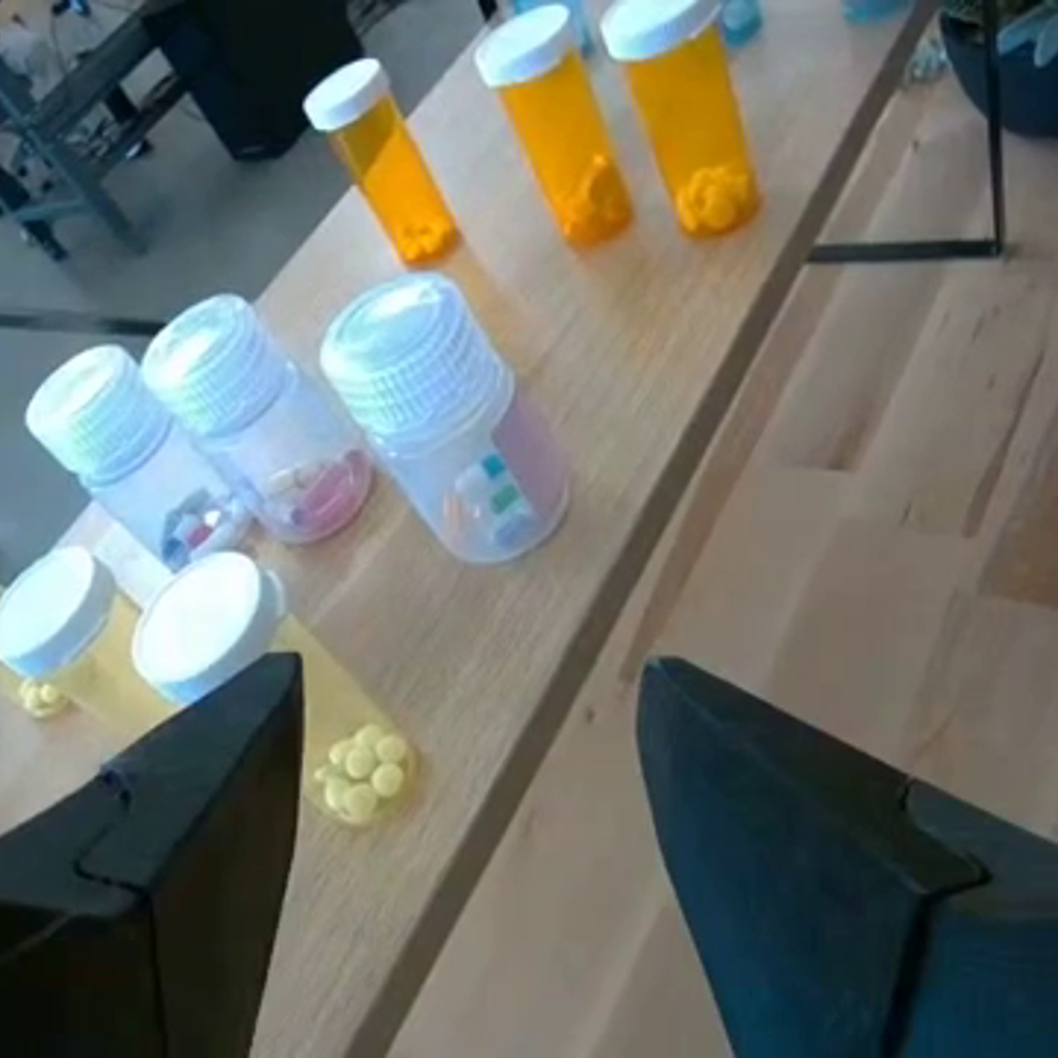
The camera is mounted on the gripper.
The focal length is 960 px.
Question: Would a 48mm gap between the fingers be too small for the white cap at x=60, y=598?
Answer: No.

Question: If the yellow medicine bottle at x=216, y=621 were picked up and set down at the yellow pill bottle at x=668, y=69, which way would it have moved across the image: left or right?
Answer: right

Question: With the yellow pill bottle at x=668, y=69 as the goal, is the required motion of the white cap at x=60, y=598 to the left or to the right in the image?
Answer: right

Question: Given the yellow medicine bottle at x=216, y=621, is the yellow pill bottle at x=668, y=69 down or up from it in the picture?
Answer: up

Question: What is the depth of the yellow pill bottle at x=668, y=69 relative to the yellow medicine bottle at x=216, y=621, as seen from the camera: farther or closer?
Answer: farther

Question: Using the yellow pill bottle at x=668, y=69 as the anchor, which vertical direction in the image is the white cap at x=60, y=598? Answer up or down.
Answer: down

